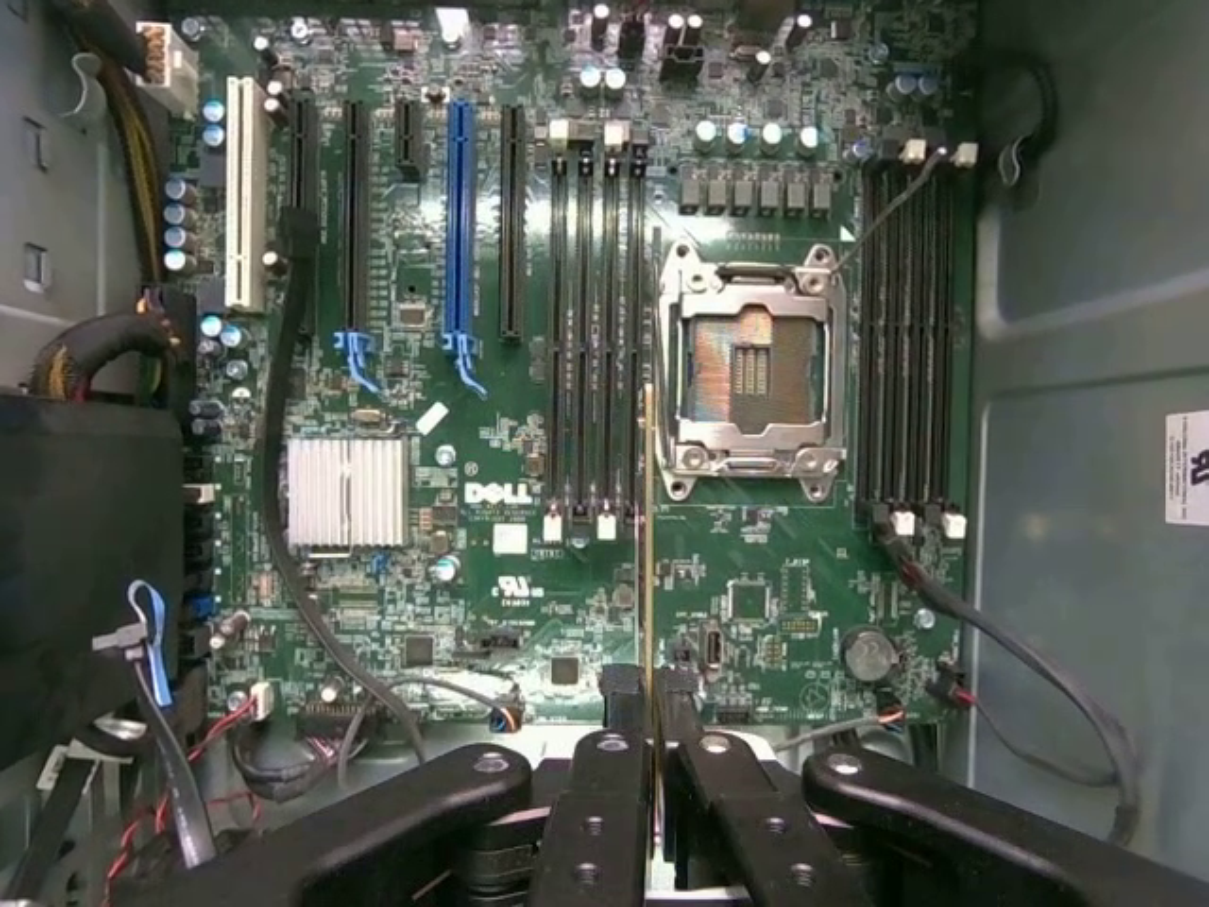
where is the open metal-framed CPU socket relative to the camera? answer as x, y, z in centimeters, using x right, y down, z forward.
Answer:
[6.1, -3.7, 29.8]
